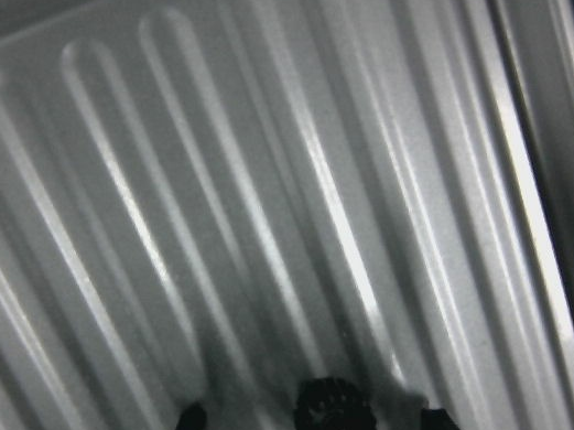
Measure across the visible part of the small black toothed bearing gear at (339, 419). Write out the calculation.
True size ≈ 2.2 cm
Endpoints: (297, 428), (371, 413)
Size in pixels = √((371 - 297)² + (428 - 413)²) = 76 px
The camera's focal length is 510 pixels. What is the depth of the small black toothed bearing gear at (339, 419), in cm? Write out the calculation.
Distance = focal length · true size / size in pixels = 510 · 2.2 / 76 = 14.8 cm
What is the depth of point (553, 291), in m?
0.15
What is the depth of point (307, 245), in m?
0.14
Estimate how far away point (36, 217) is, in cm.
13.6
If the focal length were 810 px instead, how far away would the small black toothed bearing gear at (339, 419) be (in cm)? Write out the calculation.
Distance = focal length · true size / size in pixels = 810 · 2.2 / 76 = 23.4 cm
